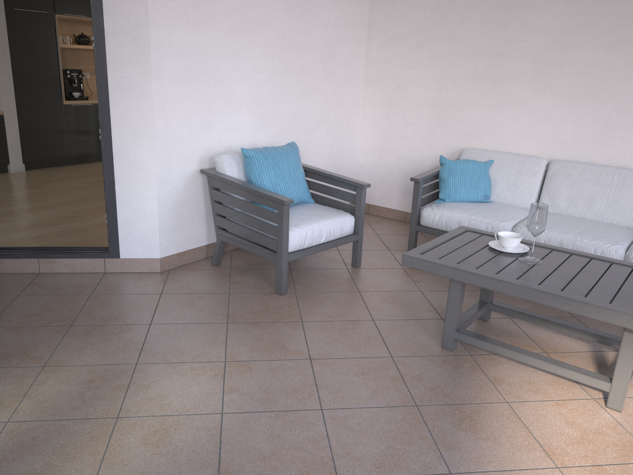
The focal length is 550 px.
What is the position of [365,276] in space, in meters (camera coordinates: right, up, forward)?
(0.32, -0.26, 3.67)

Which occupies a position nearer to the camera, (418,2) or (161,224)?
(161,224)

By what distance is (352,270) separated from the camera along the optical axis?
12.4ft

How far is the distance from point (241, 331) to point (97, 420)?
0.89 m

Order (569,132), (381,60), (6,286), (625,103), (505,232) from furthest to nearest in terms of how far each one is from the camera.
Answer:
(381,60) > (569,132) > (625,103) > (6,286) > (505,232)

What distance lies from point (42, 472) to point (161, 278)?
1739mm

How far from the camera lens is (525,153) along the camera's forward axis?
13.9 ft

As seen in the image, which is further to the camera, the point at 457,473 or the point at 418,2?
the point at 418,2

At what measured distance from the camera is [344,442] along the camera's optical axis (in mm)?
2045

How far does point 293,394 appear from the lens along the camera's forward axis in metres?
2.32

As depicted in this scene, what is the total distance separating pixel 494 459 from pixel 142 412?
135 centimetres

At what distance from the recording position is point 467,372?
2.56 meters

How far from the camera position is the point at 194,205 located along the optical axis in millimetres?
3689

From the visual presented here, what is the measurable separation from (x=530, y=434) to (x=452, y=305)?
72 centimetres

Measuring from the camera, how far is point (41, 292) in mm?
3202

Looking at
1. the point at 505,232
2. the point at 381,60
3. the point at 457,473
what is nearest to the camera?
the point at 457,473

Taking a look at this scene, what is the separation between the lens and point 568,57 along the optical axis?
391 centimetres

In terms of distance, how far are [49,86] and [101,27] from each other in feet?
14.6

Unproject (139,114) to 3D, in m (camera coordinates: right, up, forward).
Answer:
(-1.06, 0.73, 3.27)

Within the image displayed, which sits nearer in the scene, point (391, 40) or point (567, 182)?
point (567, 182)

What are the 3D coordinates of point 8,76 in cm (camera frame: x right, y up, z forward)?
(-366, 192, 653)

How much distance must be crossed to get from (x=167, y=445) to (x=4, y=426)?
63 cm

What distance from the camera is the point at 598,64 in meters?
3.80
